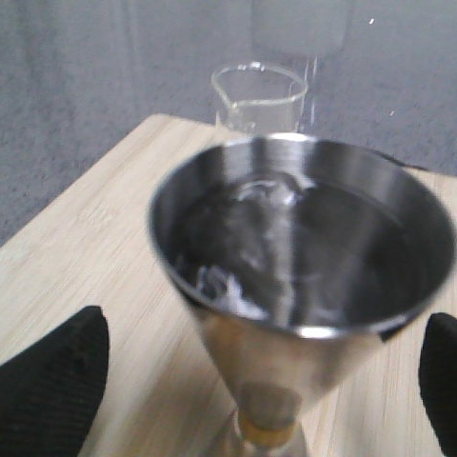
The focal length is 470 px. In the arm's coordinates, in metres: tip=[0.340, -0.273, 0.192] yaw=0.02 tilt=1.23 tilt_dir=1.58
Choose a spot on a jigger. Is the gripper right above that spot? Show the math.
Jigger: at (303, 248)
Spot straight below the gripper: (267, 342)
Gap right in the image ≈ 0.008 m
Gap up in the image ≈ 0.018 m
Image right, in the arm's axes = (cos(yaw), sin(yaw)) = (cos(0.02), sin(0.02)) = (1.000, 0.020)
Image up, in the arm's axes = (-sin(yaw), cos(yaw)) = (-0.020, 1.000)
Move = gap right · image right + gap up · image up = 0.008 · (1.000, 0.020) + 0.018 · (-0.020, 1.000) = (0.008, 0.018) m
Target = tip + move = (0.340, -0.273) + (0.008, 0.018) = (0.348, -0.255) m
Length of the move = √(0.008² + 0.018²) = 0.01970 m
Lined up (within 0.02 m)? 0.01970 < 0.02, so yes
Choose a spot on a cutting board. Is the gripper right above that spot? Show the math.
Cutting board: at (83, 252)
Spot straight below the gripper: (267, 342)
Gap right in the image ≈ -0.082 m
Gap up in the image ≈ 0.088 m
Image right, in the arm's axes = (cos(yaw), sin(yaw)) = (cos(0.02), sin(0.02)) = (1.000, 0.020)
Image up, in the arm's axes = (-sin(yaw), cos(yaw)) = (-0.020, 1.000)
Move = gap right · image right + gap up · image up = -0.082 · (1.000, 0.020) + 0.088 · (-0.020, 1.000) = (-0.084, 0.086) m
Target = tip + move = (0.340, -0.273) + (-0.084, 0.086) = (0.256, -0.187) m
Length of the move = √((-0.084)² + 0.086²) = 0.120 m
Lined up (within 0.02 m)? 0.120 ≥ 0.02, so no
